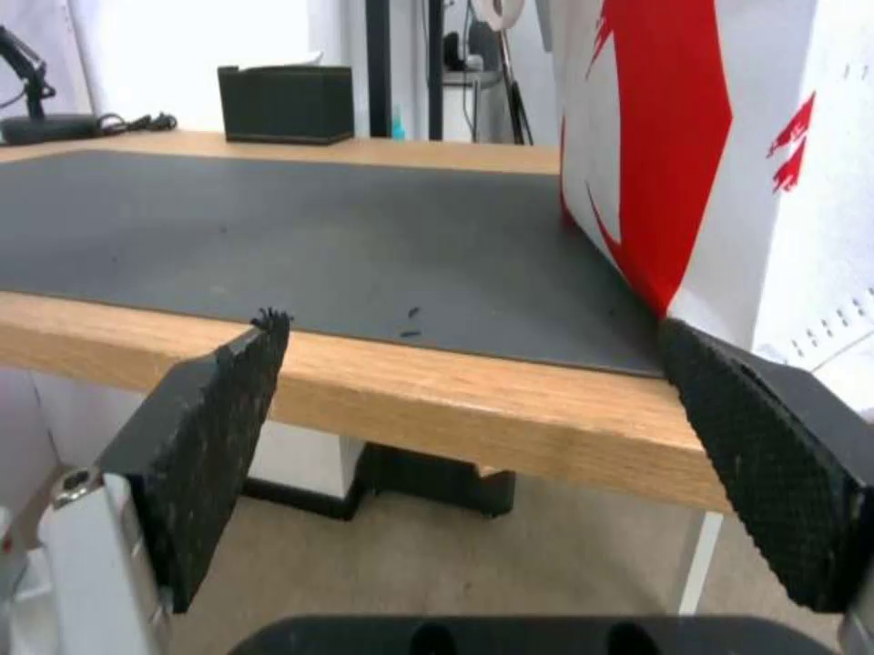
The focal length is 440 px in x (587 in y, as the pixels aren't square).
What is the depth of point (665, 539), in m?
1.184
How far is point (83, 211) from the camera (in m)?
0.456
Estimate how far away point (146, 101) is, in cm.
95.0
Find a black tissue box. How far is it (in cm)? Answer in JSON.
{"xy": [271, 103], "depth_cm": 75.3}
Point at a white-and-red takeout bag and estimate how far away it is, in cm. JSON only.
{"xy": [717, 116], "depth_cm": 17.3}
